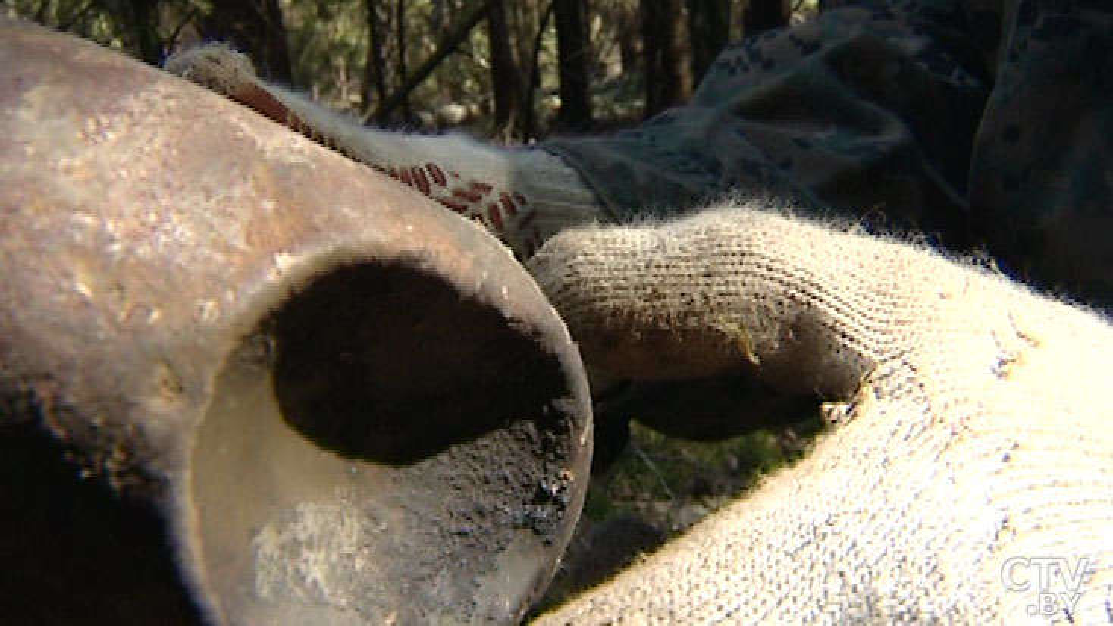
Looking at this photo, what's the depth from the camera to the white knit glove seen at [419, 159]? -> Its depth is about 736 millimetres.
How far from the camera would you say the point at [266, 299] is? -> Around 466 millimetres.
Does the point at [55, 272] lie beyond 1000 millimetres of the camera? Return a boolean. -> false
